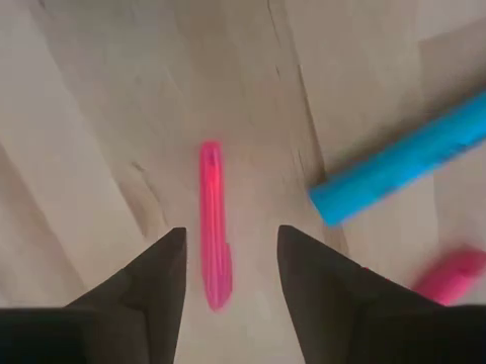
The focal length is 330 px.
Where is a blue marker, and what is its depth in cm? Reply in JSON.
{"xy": [429, 147], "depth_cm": 12.9}
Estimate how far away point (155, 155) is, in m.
0.148
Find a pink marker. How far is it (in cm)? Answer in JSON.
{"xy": [214, 222], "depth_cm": 16.1}
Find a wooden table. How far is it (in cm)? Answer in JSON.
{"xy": [35, 121], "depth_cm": 14.2}
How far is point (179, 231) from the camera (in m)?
0.099
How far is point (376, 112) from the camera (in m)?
0.139
